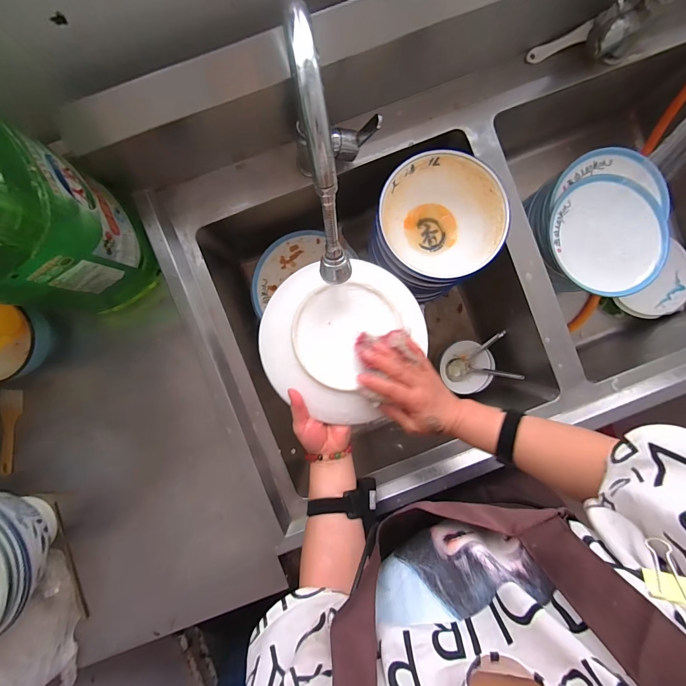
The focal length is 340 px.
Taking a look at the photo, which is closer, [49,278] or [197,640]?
[49,278]

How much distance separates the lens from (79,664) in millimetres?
605

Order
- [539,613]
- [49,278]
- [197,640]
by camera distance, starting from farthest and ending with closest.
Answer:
[197,640] > [49,278] > [539,613]

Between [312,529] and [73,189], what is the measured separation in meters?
0.52

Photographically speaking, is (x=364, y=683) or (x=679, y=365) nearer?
(x=364, y=683)

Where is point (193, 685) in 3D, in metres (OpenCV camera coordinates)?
(-0.425, 0.972, 0.954)

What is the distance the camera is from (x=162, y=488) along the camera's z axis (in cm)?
63.1

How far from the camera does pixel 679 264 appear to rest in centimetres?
78.3

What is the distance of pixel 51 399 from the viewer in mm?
615

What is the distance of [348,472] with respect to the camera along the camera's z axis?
47.4 centimetres

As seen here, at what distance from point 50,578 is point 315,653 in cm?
56.1

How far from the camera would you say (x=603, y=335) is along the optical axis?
0.82 metres

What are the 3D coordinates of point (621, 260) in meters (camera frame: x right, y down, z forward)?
(0.536, -0.159, 0.647)

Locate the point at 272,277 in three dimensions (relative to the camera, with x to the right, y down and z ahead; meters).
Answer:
(-0.152, -0.141, 0.726)

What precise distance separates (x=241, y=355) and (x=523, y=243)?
0.53 m

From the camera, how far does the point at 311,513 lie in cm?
45.5

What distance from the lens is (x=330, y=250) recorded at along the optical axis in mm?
397

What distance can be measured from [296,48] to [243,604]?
0.81 metres

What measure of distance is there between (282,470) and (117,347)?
0.37m

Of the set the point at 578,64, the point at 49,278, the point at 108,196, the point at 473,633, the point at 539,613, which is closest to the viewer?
the point at 539,613

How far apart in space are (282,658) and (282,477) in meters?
0.29

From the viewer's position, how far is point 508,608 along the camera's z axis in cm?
23.5
